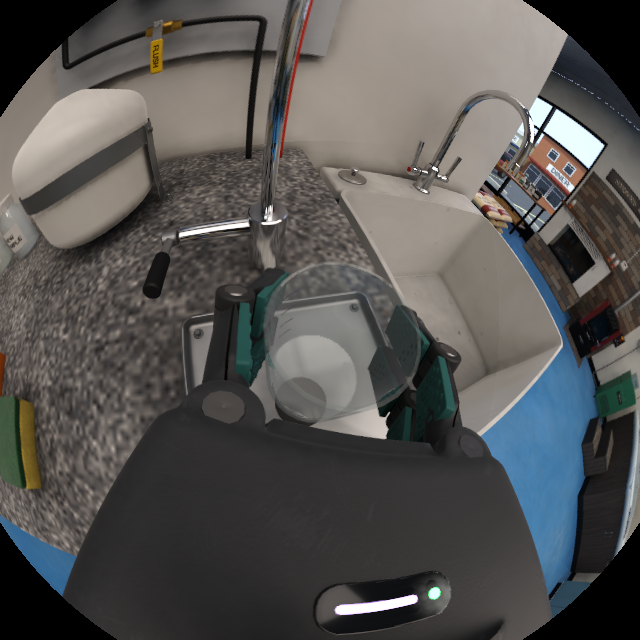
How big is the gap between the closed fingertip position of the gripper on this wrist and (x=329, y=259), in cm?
14.0

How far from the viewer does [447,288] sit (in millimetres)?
791

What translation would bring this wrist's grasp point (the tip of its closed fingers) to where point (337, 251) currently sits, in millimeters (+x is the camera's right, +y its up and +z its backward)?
(13, 88, -127)

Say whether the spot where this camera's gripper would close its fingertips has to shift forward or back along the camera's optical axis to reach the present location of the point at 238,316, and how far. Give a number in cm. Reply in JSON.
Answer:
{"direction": "back", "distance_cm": 5.3}

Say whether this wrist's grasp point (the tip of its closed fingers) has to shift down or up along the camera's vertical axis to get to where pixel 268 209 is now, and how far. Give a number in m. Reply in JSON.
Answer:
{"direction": "up", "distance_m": 0.101}

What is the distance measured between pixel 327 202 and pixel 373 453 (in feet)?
1.09

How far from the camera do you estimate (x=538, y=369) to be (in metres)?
0.32

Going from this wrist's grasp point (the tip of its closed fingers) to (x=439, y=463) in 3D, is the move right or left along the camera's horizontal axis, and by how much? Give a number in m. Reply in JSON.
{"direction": "right", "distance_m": 0.017}

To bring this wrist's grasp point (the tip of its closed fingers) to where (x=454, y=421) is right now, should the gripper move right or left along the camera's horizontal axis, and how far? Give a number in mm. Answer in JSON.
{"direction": "right", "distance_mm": 34}

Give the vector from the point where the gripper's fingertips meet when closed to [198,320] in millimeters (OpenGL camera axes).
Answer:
(-109, 9, -45)

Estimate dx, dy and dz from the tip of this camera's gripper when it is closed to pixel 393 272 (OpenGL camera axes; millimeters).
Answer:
(238, 167, -594)

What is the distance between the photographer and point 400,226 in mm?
541

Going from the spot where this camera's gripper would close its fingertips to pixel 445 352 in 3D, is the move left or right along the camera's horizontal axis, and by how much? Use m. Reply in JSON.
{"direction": "right", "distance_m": 0.047}

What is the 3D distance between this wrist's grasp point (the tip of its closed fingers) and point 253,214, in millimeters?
125

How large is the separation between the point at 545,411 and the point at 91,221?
2827 mm

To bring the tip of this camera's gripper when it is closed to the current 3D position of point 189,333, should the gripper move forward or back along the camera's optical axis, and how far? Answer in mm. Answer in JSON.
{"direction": "forward", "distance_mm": 43}

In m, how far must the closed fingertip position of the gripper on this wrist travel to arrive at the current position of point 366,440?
0.09

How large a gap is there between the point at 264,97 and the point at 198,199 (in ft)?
0.84

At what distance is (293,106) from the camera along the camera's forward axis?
0.31 metres

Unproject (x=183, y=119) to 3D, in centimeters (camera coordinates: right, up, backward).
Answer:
(-25.7, 37.8, -25.4)
